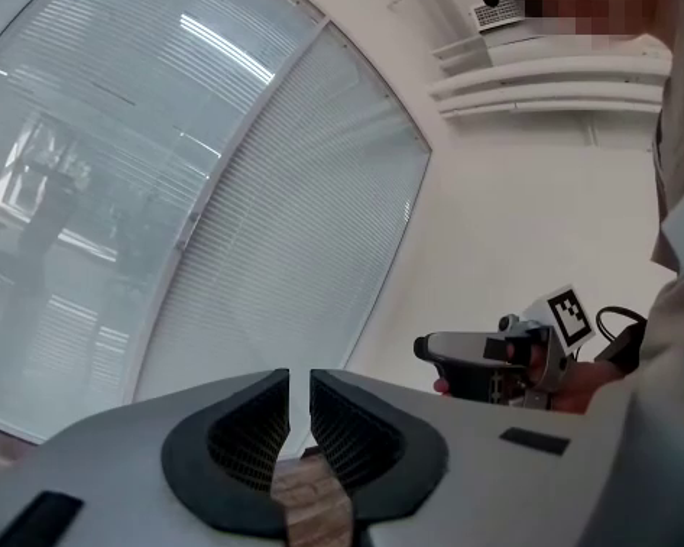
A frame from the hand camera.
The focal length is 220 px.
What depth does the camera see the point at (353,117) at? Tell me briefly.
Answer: In camera coordinates, the point at (353,117) has a depth of 97.7cm.
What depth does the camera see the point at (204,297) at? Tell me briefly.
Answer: In camera coordinates, the point at (204,297) has a depth of 71.3cm.
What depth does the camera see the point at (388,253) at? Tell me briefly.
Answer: In camera coordinates, the point at (388,253) has a depth of 136.7cm.
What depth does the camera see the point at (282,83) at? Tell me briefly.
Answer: In camera coordinates, the point at (282,83) has a depth of 70.1cm.
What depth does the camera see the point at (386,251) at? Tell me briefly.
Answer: In camera coordinates, the point at (386,251) has a depth of 135.0cm.
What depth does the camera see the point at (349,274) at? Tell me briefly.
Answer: In camera coordinates, the point at (349,274) has a depth of 118.3cm.
